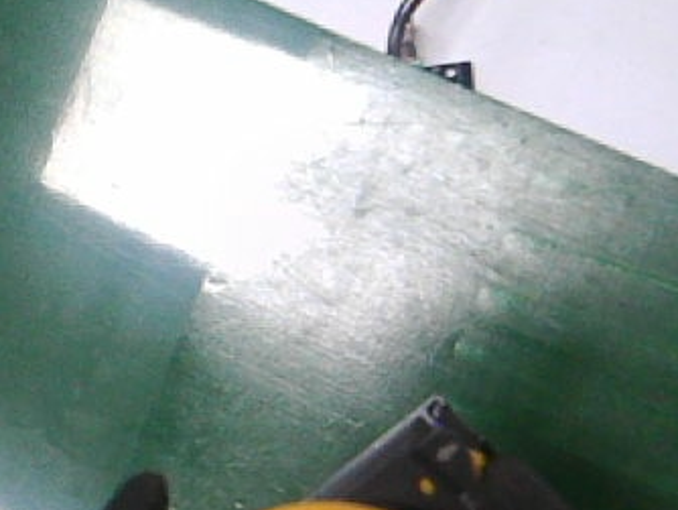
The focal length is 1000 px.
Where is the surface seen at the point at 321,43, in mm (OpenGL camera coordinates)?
(-4, 52, -248)

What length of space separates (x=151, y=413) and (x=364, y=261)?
0.065 m

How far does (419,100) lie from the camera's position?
0.802 feet

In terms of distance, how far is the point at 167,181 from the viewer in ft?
0.826

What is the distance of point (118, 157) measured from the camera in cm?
25.4

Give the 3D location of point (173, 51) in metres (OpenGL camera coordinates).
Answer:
(-0.042, 0.051, -0.254)

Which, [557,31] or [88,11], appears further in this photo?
[557,31]

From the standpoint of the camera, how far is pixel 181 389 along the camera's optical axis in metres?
0.247

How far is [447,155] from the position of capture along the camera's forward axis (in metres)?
0.243

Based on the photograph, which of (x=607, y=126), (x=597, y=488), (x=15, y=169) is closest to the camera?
(x=597, y=488)

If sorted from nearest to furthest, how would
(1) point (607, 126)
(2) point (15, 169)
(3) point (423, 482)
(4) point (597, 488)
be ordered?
(3) point (423, 482) < (4) point (597, 488) < (2) point (15, 169) < (1) point (607, 126)

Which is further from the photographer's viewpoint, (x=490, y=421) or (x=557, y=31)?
(x=557, y=31)

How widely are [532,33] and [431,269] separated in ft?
0.358

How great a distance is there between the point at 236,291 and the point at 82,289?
0.131 feet

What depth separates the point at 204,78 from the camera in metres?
0.252

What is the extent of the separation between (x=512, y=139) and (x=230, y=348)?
0.085m

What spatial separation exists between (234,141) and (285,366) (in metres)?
0.058

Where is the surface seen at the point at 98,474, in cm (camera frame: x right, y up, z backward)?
(-6.0, -5.5, -24.8)

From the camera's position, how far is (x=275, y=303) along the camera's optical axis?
246 millimetres

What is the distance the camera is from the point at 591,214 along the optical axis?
0.237 m

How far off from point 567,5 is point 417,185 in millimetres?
106

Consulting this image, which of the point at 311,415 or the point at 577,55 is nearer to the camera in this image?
the point at 311,415

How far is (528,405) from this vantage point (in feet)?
0.775
